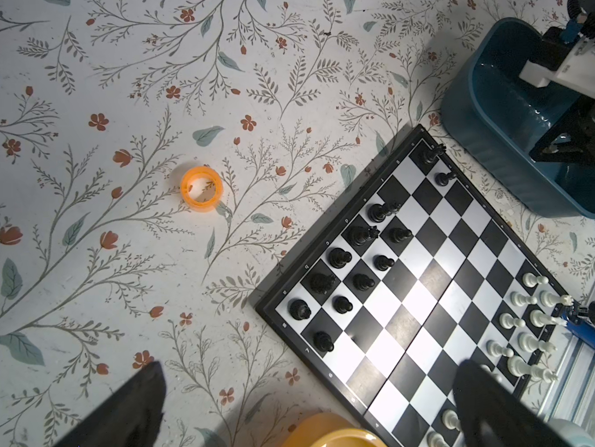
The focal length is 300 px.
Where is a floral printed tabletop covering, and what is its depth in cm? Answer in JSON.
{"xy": [248, 60], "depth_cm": 34.0}
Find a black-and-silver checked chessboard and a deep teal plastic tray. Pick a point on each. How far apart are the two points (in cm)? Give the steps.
Black-and-silver checked chessboard: at (421, 322), depth ≈ 31.8 cm
Deep teal plastic tray: at (495, 97), depth ≈ 42.7 cm
Offset across the image ≈ 30.2 cm
Depth offset = 42.7 - 31.8 = 10.9 cm
Distance = √(offset across the image² + depth offset²) = √(30.2² + 10.9²) = 32.1 cm
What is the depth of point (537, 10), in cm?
49.4
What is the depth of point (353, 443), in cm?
28.3
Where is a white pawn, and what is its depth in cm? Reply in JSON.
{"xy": [538, 316], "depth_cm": 34.7}
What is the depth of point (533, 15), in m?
0.488
